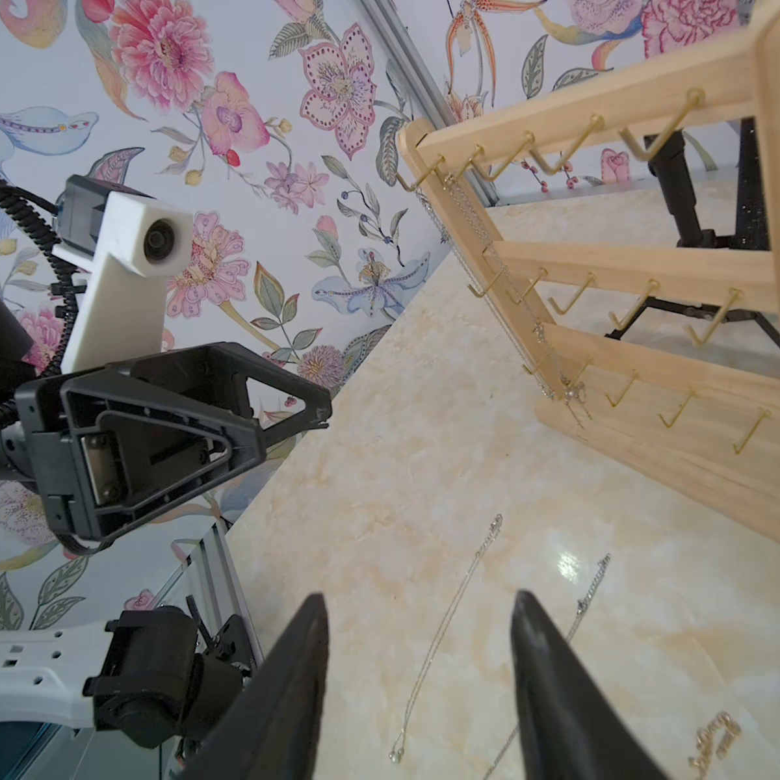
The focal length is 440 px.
the gold hook near x=694, y=101 left-right relation to gripper: Right
the pale wooden jewelry display stand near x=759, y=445 left-right relation to gripper: Right
forward reach from fingertips to the pale wooden jewelry display stand: 191 mm
the gold hook near x=694, y=101 along-axis offset from the fingertips: 106 mm
